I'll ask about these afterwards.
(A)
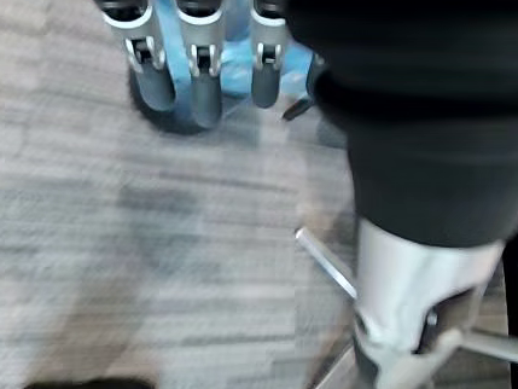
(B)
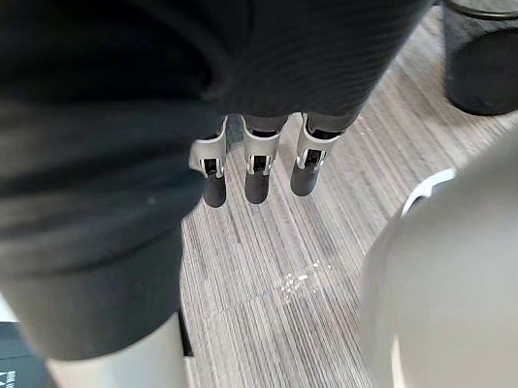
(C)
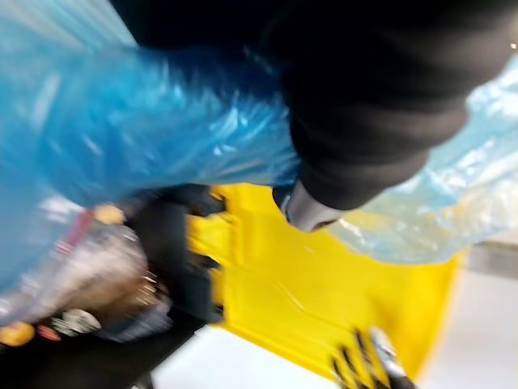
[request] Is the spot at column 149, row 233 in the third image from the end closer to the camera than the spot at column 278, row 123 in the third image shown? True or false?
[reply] false
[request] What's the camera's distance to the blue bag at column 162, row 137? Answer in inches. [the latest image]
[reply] 3.2 inches
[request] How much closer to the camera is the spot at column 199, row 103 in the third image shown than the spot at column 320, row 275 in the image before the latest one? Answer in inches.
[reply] 19.9 inches
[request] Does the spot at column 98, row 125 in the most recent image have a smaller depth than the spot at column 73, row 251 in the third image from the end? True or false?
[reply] true
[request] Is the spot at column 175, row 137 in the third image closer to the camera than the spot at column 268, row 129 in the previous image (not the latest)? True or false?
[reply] true
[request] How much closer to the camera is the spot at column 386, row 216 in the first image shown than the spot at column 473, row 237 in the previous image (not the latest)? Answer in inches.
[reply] 4.0 inches
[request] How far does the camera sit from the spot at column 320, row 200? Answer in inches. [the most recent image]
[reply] 3.2 inches
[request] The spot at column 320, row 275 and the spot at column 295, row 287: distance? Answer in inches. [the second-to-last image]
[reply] 2.3 inches
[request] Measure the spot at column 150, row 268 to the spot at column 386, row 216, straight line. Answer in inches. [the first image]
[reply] 21.2 inches
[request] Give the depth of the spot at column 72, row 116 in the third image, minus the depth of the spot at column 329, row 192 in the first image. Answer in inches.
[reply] -26.7 inches
